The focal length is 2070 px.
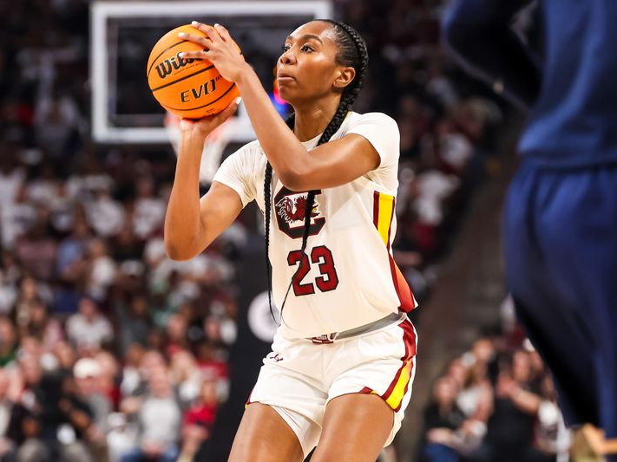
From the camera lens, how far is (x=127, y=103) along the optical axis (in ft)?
67.0

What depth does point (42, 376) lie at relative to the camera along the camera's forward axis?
812 inches

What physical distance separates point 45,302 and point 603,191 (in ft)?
71.4

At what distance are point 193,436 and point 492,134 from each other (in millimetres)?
12796

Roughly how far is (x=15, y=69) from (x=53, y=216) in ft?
17.6

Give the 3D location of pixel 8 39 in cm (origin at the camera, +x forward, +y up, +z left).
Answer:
(3354, 310, 486)

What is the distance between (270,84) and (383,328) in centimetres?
1057

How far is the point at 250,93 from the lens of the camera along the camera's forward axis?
7.25 metres

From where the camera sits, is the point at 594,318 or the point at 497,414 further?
the point at 497,414

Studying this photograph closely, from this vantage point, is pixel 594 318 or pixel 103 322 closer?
pixel 594 318

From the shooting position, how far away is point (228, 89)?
8030mm

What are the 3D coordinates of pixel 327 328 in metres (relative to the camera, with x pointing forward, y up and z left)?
(7.84, -0.37, -0.07)

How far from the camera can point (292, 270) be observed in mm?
7961

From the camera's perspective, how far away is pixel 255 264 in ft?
60.4

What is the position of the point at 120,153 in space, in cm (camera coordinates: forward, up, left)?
(3039, 113, 276)

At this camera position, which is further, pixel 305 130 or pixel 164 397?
pixel 164 397

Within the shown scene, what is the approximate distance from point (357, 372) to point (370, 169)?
2.47ft

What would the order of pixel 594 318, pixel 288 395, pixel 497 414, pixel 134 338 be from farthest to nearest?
1. pixel 134 338
2. pixel 497 414
3. pixel 288 395
4. pixel 594 318

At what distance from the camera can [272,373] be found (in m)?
8.06

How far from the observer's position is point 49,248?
27.2 m

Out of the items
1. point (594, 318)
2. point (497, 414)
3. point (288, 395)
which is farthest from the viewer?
point (497, 414)

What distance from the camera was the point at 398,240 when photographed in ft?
85.9

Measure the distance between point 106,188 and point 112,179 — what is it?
0.70 metres
